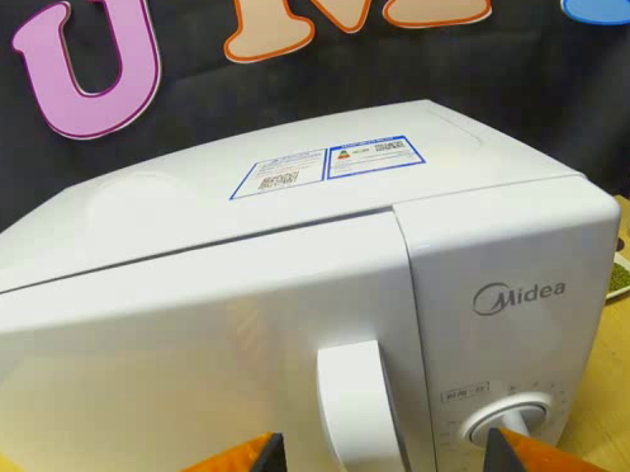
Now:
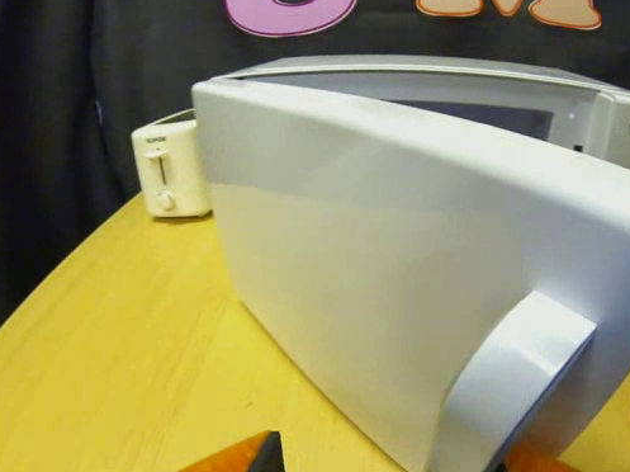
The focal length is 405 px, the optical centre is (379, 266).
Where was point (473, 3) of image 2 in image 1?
[301, 29]
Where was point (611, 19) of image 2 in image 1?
[505, 1]
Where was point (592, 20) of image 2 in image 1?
[478, 8]
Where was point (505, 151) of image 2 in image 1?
moved
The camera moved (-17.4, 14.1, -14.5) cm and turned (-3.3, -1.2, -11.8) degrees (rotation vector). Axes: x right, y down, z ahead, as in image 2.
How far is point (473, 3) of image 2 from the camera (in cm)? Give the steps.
Match in image 1: (301, 29)
Lens distortion: too large to triangulate
Estimated depth: about 54.4 cm
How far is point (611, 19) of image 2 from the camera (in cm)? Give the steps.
Match in image 1: (505, 1)
Lens distortion: too large to triangulate
Estimated depth: about 52.6 cm
